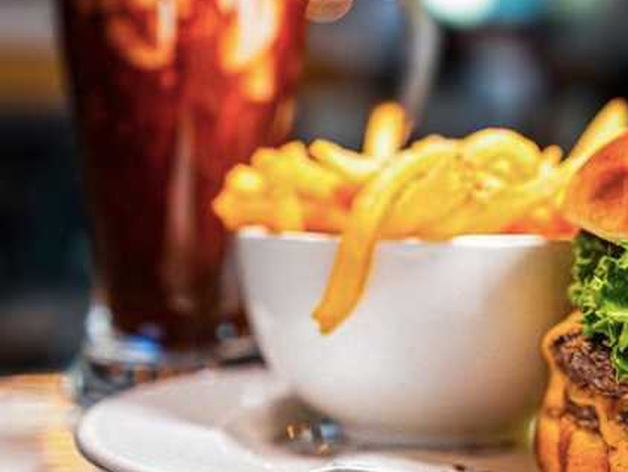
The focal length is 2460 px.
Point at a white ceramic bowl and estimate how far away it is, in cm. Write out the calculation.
Position in the image: (411, 332)
Opposite edges: (250, 320), (539, 341)
Size in the image = √((539 - 250)² + (341 - 320)²) = 290 px
True size ≈ 8.9 cm
Distance = focal length × true size / size in the image = 2460 × 8.9 / 290 = 75.5 cm
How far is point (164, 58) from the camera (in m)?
0.864
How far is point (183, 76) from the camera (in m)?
0.868
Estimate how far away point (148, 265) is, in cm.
88.1
